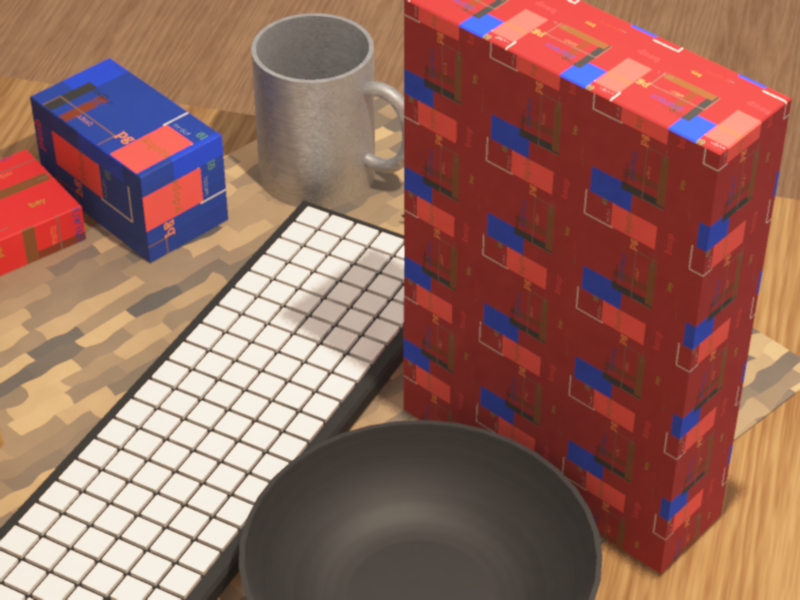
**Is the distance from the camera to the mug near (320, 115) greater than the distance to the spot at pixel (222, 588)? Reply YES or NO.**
YES.

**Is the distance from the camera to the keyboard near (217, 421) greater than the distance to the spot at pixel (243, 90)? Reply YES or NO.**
NO.

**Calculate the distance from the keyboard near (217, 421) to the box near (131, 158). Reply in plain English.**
roughly 20.0 centimetres

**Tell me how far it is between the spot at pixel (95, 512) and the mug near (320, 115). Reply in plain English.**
The distance is about 32.2 centimetres.

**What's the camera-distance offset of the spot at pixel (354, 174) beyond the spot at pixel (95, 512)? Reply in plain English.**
The spot at pixel (354, 174) is 22.2 centimetres farther back.

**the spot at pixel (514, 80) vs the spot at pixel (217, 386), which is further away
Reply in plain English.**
The spot at pixel (217, 386) lies farther out.

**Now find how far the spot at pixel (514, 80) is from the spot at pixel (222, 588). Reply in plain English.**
32.7 centimetres or so.

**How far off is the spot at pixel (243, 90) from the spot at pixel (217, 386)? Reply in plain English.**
Approximately 186.8 centimetres.

